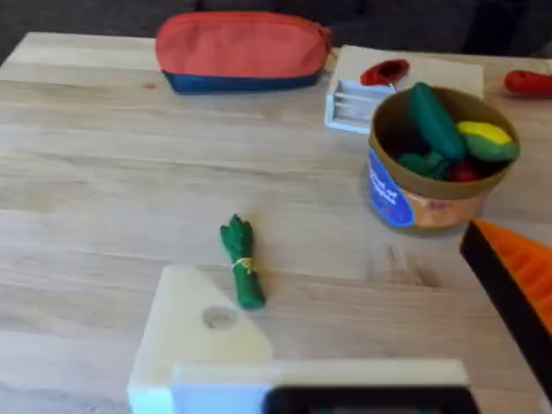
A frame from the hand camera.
Straight-line distance, the dark green vegetable at (244, 263) to the tan bucket at (432, 162): 0.211 m.
The depth gap between the dark green vegetable at (244, 263) and the farther point at (534, 112) is 0.155 m.
Comparing how far the point at (259, 270) and the point at (56, 188) are from the camera, the nearer is the point at (259, 270).
The camera is separated from the tan bucket at (432, 162) by 0.412 m.
Relative to the camera, the point at (454, 314) sits at a depth of 0.401 m.
distance from the point at (259, 270) to the point at (242, 184) is roughly 0.119 m
When the point at (120, 396) and the point at (61, 165) are compared by distance to the camera, the closer is the point at (120, 396).
The camera is separated from the point at (242, 184) by 0.504 m.
